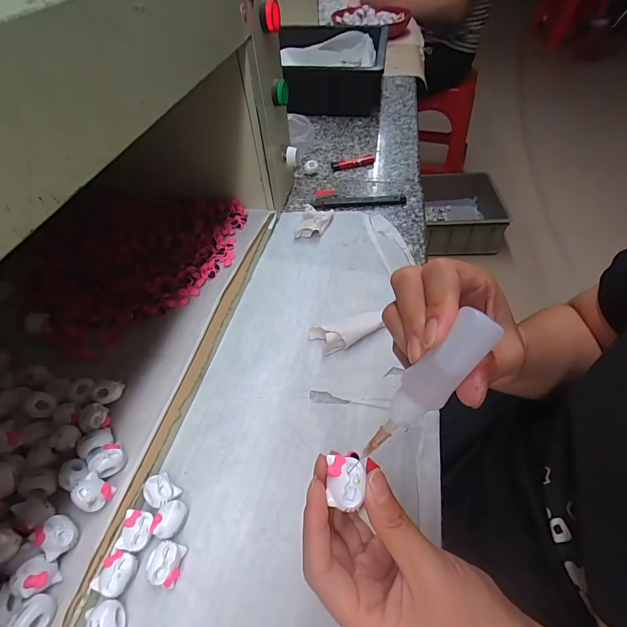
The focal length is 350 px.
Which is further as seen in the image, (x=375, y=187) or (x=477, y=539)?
(x=375, y=187)

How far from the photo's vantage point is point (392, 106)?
90.0 cm

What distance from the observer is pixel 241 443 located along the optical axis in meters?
0.308

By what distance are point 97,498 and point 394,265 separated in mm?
387

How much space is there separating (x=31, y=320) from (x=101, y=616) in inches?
11.62

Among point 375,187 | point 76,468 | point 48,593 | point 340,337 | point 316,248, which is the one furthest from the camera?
point 375,187

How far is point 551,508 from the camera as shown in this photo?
0.252 meters

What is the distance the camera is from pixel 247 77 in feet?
1.225

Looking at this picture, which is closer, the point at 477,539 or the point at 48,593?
the point at 48,593

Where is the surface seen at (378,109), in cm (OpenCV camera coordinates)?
(16.1, -50.7, 86.7)

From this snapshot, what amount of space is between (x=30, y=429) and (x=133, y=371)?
90 mm

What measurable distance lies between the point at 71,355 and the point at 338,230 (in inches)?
14.15

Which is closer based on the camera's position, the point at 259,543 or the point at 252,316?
the point at 259,543

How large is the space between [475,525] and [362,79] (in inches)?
32.64

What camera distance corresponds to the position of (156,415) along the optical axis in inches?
12.31

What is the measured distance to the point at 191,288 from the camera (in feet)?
1.340

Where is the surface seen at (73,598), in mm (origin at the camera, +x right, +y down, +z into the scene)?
(-162, 192, 235)

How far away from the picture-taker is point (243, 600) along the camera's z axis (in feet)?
0.788

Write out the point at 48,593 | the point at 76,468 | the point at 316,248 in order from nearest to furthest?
the point at 48,593, the point at 76,468, the point at 316,248

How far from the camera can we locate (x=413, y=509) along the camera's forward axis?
0.268 m

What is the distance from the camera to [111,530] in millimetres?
260

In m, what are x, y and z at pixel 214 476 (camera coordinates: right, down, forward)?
(-0.083, 0.137, 0.293)

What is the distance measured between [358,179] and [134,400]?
1.641 ft
